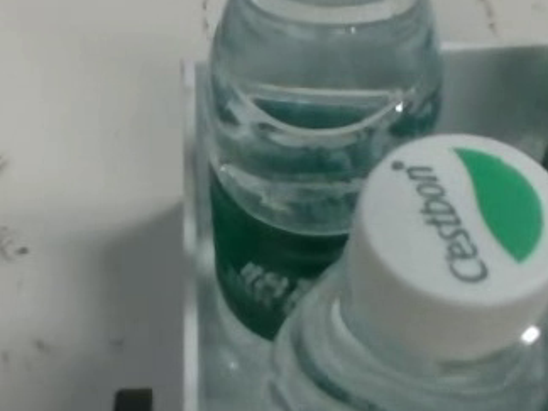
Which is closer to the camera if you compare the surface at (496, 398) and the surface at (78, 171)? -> The surface at (496, 398).
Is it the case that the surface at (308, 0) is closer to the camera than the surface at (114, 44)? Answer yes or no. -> yes
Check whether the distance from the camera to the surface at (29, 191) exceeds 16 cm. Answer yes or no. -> yes
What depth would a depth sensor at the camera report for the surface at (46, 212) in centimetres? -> Approximately 39.1 cm.
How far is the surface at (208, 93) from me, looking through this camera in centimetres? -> 26.1 cm.
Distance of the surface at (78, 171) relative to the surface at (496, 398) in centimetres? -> Straight line: 26.2 cm.
